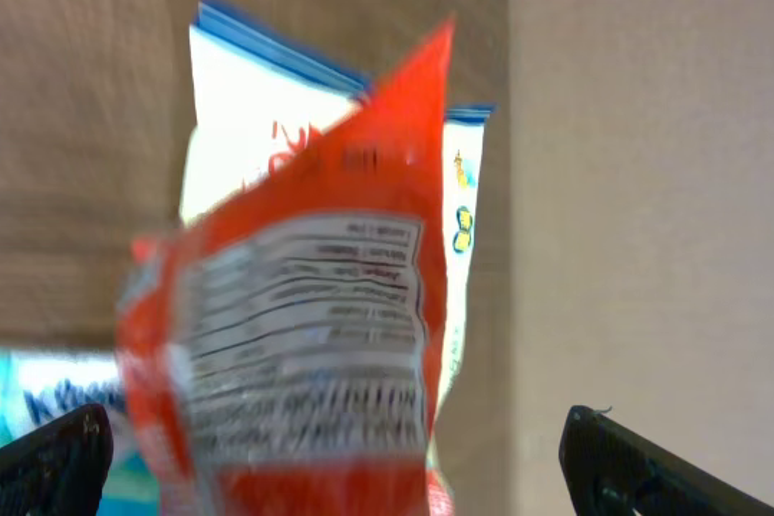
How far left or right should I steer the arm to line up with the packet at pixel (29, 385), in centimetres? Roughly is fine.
Left by 8 centimetres.
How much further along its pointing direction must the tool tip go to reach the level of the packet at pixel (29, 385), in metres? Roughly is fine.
0.02 metres.
